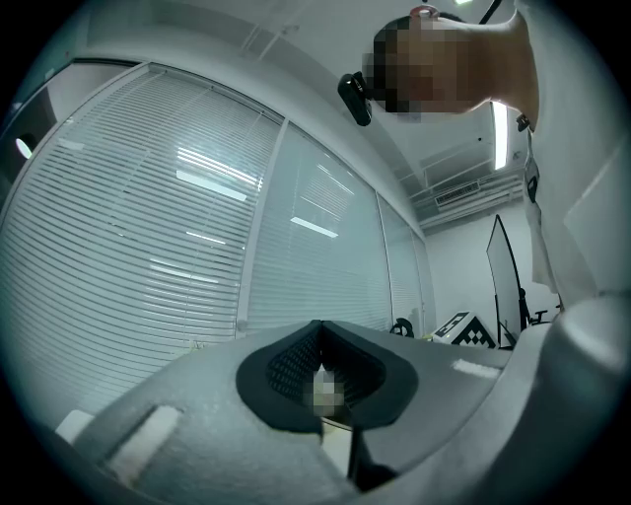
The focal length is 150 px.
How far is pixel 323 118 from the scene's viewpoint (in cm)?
120.4

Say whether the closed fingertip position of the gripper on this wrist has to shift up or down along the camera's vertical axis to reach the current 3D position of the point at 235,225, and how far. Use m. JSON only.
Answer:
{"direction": "up", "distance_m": 0.150}

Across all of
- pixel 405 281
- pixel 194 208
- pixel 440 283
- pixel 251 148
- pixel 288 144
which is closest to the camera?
pixel 194 208

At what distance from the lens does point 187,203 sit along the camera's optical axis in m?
0.405

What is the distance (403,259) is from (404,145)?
1.821 metres

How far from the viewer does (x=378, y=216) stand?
134.7 centimetres

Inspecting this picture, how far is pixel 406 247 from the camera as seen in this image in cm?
173.6

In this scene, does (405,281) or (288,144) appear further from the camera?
(405,281)

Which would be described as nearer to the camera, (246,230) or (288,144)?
(246,230)

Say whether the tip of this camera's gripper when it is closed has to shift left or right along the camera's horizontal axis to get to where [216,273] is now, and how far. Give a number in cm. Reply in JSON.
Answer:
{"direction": "left", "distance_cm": 33.4}

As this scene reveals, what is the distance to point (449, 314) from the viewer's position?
6.899ft

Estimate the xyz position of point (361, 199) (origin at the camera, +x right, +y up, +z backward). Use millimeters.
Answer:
(382, 444, -1210)

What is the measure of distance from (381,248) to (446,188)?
272.9 centimetres

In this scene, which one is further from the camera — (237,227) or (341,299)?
(341,299)

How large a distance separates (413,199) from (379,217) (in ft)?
7.634

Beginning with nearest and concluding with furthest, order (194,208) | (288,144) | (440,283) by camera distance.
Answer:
1. (194,208)
2. (288,144)
3. (440,283)

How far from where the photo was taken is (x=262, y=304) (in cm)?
50.1

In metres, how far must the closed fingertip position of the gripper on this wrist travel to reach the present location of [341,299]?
0.691

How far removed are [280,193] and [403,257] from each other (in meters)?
1.495

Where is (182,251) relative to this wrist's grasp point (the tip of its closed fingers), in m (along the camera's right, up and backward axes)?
(-0.425, 0.055, -0.262)

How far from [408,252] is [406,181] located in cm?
181.6

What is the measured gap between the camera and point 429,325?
1.808m

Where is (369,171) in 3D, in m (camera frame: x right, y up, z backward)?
(0.600, 0.922, -1.535)

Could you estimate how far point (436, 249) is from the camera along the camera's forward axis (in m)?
2.686

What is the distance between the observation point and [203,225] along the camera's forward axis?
43.2 cm

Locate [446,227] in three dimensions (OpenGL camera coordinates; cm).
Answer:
(286.0, 53.3, -266.5)

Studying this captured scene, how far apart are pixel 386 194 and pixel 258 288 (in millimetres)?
1847
